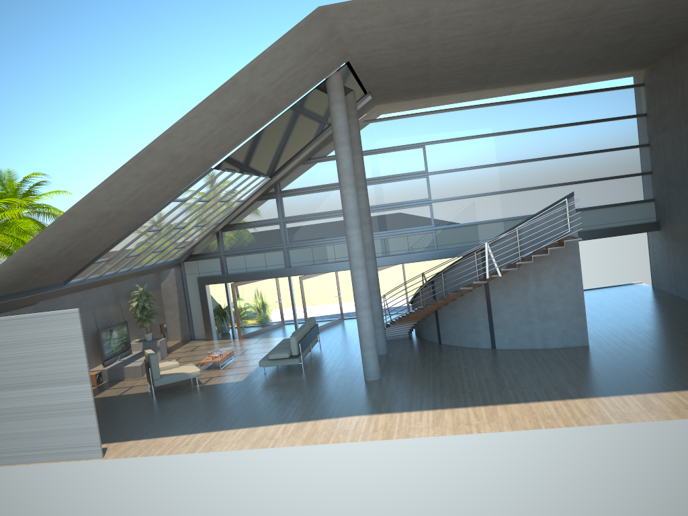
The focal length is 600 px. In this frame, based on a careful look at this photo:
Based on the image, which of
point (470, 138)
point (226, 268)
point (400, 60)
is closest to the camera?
point (400, 60)

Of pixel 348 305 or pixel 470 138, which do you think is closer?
pixel 470 138

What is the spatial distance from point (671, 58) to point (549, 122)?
147 inches

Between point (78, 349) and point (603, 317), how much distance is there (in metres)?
13.5

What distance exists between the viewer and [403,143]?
1923cm

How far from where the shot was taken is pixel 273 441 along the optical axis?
10.5 metres

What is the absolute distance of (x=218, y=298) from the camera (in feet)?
111

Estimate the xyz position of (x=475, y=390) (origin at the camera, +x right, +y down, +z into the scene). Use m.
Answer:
(2.61, 2.64, 11.86)

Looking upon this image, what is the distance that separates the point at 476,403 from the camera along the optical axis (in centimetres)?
1112

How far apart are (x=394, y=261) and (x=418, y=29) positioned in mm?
9093

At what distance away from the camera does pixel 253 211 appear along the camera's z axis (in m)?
20.3

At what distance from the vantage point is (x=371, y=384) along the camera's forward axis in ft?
43.3

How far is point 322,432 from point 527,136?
12.7 metres

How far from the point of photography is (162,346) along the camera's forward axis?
62.2ft

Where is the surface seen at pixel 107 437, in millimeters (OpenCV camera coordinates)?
(-4758, 3597, 11971)

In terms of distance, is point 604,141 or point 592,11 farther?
point 604,141

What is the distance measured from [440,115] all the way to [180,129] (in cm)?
1081

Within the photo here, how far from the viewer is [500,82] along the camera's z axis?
18.0 meters

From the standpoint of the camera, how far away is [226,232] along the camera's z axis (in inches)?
816

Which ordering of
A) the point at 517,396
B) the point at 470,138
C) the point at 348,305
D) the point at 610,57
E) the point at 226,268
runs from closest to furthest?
the point at 517,396 → the point at 610,57 → the point at 470,138 → the point at 226,268 → the point at 348,305

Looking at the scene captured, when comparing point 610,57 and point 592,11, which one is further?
point 610,57

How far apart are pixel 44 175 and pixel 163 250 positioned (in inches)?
340

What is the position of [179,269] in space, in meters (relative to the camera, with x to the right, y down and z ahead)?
(-5.94, 0.42, 21.54)
